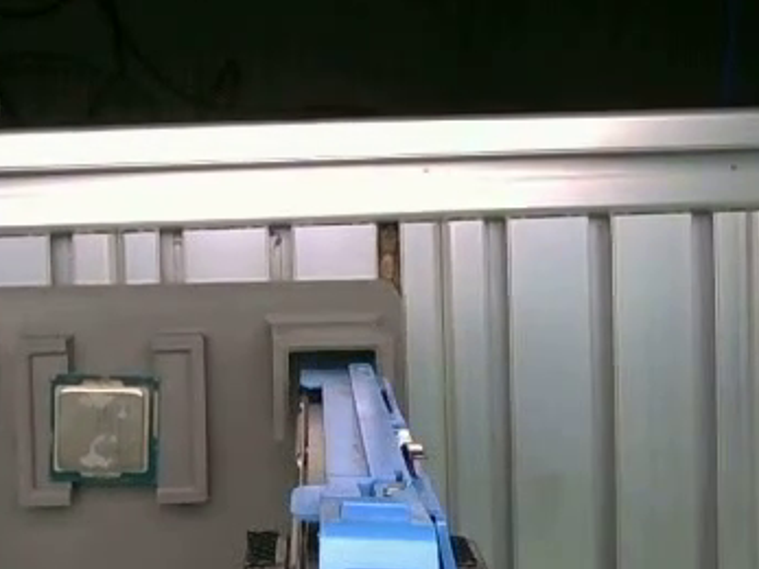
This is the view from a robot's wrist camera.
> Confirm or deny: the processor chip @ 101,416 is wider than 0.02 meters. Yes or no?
Yes
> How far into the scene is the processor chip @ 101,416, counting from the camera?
29.8 centimeters
